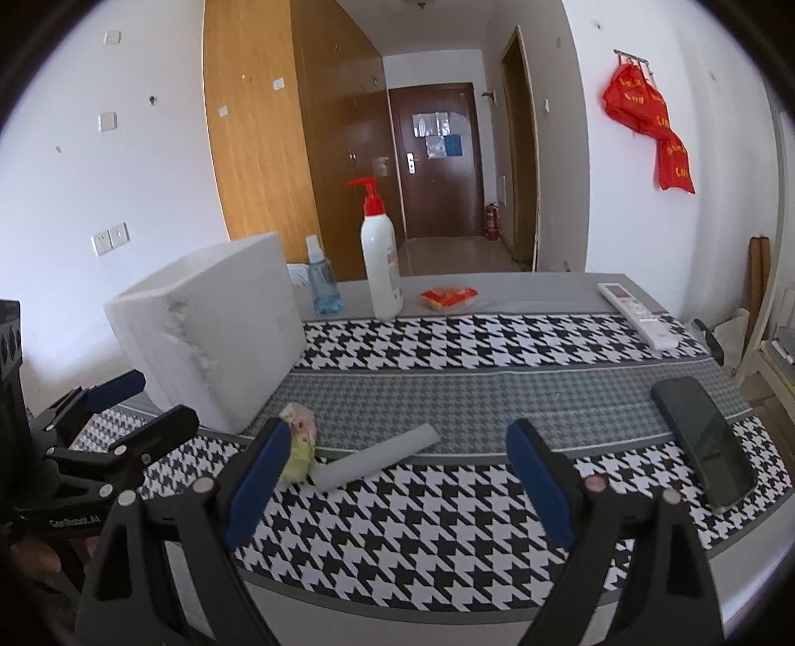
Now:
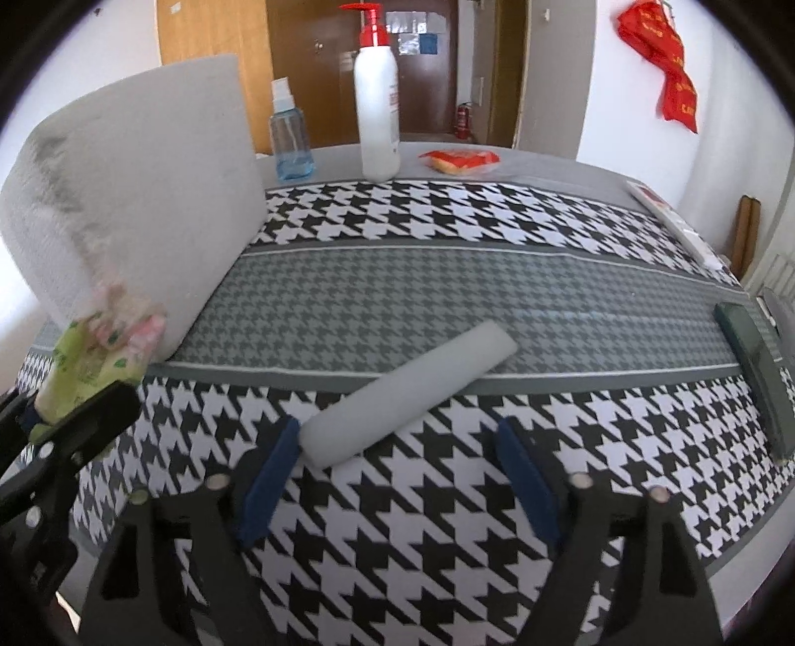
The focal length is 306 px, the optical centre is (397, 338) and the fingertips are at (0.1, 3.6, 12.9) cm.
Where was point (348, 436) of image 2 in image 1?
[336, 478]
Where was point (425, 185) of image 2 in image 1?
[417, 322]
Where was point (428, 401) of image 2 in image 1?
[381, 465]
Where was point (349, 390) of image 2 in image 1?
[340, 457]
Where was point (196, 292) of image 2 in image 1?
[259, 395]
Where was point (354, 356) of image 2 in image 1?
[349, 441]
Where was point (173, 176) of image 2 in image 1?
[247, 326]
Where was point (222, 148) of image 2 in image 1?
[276, 303]
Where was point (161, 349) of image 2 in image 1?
[236, 426]
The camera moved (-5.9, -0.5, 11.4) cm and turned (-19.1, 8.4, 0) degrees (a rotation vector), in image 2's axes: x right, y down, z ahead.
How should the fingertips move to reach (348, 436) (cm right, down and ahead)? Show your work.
In image 1: (336, 478)
Lens distortion: too large to triangulate
Estimated depth ~ 11.5 cm
Right of the camera ~ -1.9 cm
Down from the camera ~ 3.9 cm
From the fingertips = (right, down, depth) - fingertips = (-1.9, 3.9, 11.5) - (0.1, 3.6, 12.9) = (-2.0, 0.3, -1.4) cm
Is that point where the fingertips would close? maybe
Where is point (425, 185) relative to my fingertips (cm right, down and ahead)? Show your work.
In image 1: (417, 322)
Lens distortion: small
With the camera's turn undone = (417, 322) rotated by (19.1, -8.4, 0) degrees = (371, 214)
Disparity in x = 371 - 425 = -54 px
Pixels from centre = 371 - 397 = -26 px
Depth = (focal length * move right - pixels from centre * move ahead) / disparity = (306 * (-5.9) - (-26) * 11.4) / (-54) = (-1805.4 - (-296.4)) / (-54) = -1509 / (-54) = 27.9 cm
Right of the camera ~ 2.7 cm
Down from the camera ~ -15.3 cm
From the fingertips = (right, down, depth) - fingertips = (2.7, -15.3, 27.9) - (0.1, 3.6, 12.9) = (2.6, -18.9, 15.0) cm
Is that point where the fingertips would close? no
